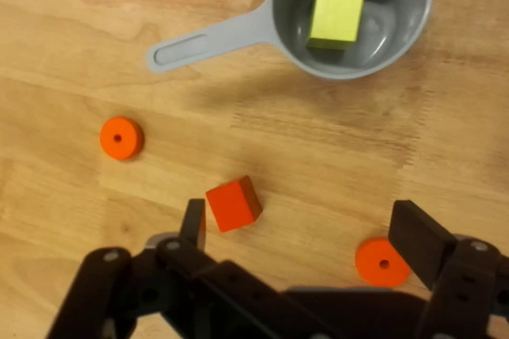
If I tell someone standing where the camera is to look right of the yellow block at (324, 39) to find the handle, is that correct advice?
no

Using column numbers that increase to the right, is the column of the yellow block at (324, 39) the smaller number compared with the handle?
no

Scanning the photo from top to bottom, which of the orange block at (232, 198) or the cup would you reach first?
the cup

